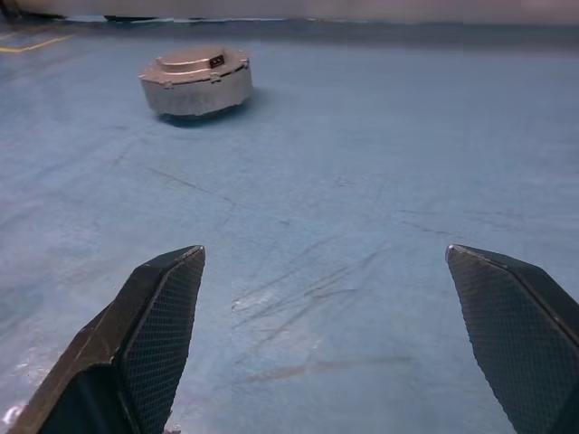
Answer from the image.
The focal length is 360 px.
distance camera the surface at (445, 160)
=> Roughly 24.9 centimeters.
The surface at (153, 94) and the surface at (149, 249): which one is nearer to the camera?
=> The surface at (149, 249).
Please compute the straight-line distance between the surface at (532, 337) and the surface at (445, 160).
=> Roughly 20.1 centimeters.
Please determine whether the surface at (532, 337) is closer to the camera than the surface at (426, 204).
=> Yes.
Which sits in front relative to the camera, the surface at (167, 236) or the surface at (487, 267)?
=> The surface at (487, 267).
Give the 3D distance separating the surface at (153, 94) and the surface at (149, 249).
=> Roughly 16.9 centimeters.
